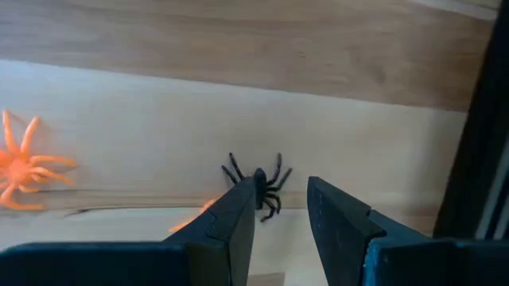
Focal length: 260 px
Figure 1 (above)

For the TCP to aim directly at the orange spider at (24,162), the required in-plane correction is 9.1 cm to the left and 1.9 cm up.
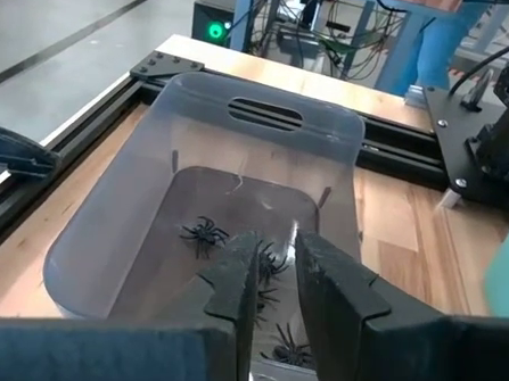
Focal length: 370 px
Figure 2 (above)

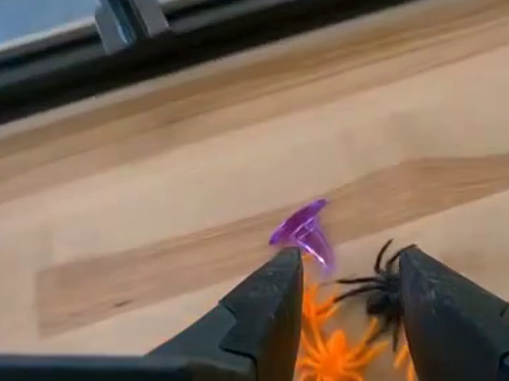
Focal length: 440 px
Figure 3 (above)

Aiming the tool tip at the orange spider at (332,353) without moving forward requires 0.4 cm to the left and 3.9 cm down.
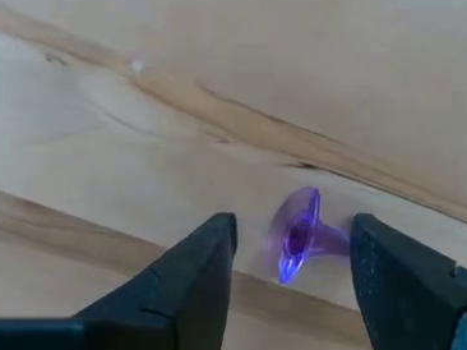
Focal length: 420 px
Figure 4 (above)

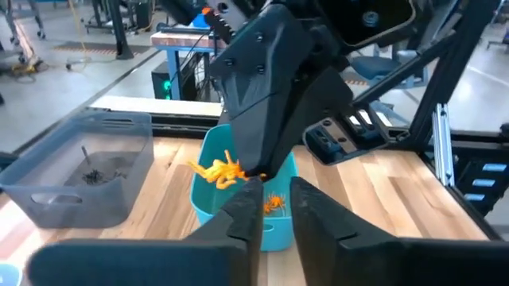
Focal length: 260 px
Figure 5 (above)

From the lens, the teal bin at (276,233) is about 29.5 cm away.
